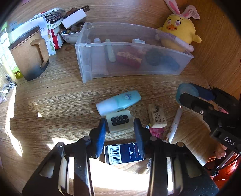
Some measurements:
(1) the depth at the navy staple box at column 123, row 153, in mm? Reply in plain English.
Solution: About 103 mm.
(2) Determine the distance from the navy staple box at column 123, row 153 to point column 112, row 154. (in mm) Reply in plain English.
Solution: Estimated: 15 mm.
(3) What's the as-the-crow-flies distance from the eraser at column 157, row 115 to the pale blue bottle at column 119, row 102, in mm? Reply in plain English.
Solution: Looks like 62 mm.
(4) Tell me how far it is between the pen at column 175, row 123 and the cream mahjong tile at column 119, row 123. (in mm) Reply in plain English.
Solution: Looks like 93 mm.
